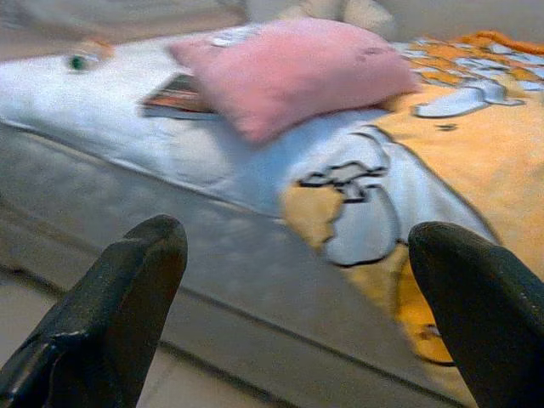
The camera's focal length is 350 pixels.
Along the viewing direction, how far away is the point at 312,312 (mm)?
approximately 533 mm

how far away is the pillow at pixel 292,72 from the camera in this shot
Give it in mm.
approximately 476 mm

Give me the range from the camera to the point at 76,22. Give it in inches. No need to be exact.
approximately 39 in

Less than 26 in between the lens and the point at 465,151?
yes

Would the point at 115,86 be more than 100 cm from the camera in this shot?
no

